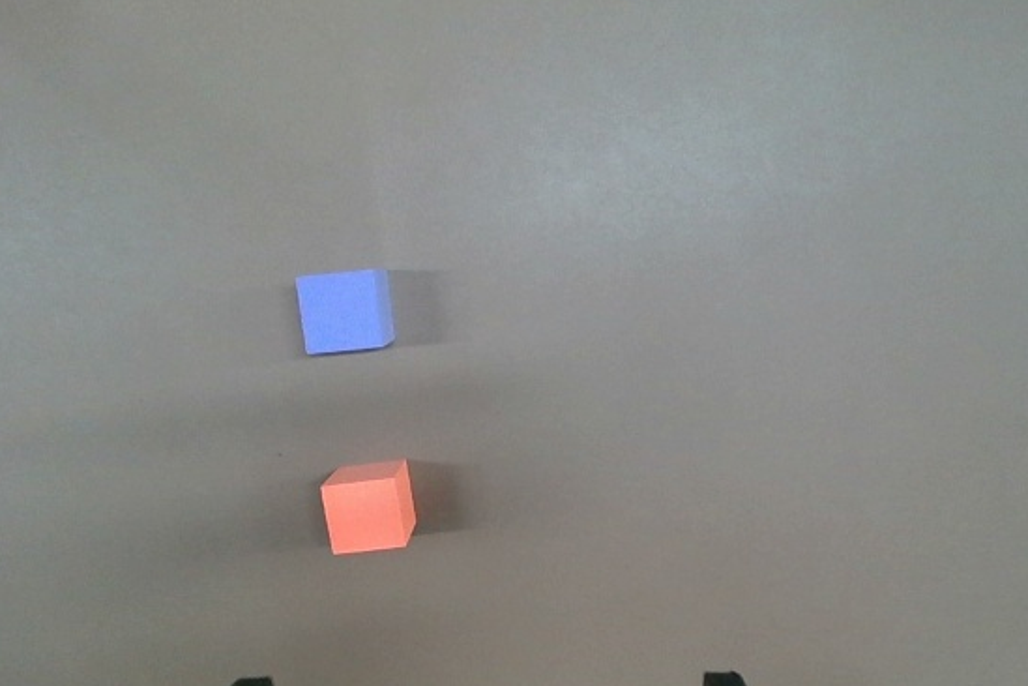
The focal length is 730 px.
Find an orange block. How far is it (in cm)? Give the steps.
Position in the image: (366, 508)
Opposite edges: (325, 514), (412, 502)
Size in pixels = √((412 − 325)² + (514 − 502)²) = 88 px
Actual size ≈ 7.1 cm
Depth = focal length × actual size / size in pixels = 730 × 7.1 / 88 = 58.9 cm
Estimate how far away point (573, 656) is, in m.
0.69
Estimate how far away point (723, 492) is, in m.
0.65
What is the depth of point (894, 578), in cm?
67.2
